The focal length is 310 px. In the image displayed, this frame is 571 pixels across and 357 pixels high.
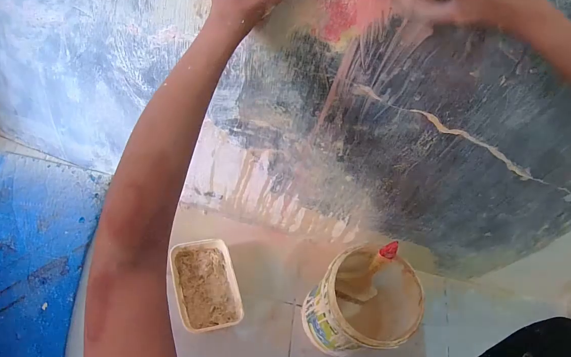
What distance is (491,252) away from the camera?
1.971 ft

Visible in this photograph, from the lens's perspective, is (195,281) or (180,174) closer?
(180,174)

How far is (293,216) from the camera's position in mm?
640

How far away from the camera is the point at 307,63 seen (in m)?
0.377

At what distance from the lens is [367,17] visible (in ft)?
1.025

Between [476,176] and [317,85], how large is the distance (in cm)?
29.9

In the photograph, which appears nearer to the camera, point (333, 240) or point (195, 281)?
point (195, 281)

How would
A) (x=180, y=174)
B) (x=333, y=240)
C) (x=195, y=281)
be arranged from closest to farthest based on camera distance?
(x=180, y=174), (x=195, y=281), (x=333, y=240)

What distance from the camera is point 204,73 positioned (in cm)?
25.1

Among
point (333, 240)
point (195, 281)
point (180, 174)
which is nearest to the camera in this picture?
point (180, 174)

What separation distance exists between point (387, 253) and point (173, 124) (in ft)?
1.356

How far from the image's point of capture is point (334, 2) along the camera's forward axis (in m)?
0.306

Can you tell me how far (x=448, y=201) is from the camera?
50.7 centimetres

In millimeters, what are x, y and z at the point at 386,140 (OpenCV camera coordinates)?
(146, -58, 440)

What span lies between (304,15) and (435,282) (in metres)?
0.680

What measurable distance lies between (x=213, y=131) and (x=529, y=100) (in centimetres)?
47.8

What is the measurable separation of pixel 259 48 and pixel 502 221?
54.8 cm

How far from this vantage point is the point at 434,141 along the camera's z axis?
418mm

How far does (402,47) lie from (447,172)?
0.233 m

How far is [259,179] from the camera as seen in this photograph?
574 mm

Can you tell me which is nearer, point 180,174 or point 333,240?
point 180,174

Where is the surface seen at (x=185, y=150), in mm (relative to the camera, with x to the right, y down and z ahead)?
(-85, -25, 254)

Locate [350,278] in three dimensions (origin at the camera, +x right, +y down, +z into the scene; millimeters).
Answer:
(124, 194, 580)
